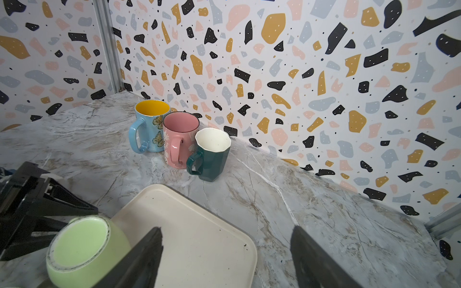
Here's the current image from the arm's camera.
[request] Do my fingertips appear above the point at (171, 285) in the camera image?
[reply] yes
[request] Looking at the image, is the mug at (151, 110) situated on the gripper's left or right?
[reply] left
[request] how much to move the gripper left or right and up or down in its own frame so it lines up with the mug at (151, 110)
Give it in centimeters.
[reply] 20.6 left / 4.1 down
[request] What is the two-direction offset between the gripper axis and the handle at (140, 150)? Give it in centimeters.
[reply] 21.4 left / 11.2 down
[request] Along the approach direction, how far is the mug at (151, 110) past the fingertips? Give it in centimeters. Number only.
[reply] 38.1
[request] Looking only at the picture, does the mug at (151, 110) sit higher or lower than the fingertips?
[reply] higher
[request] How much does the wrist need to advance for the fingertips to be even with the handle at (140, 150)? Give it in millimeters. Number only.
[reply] 295
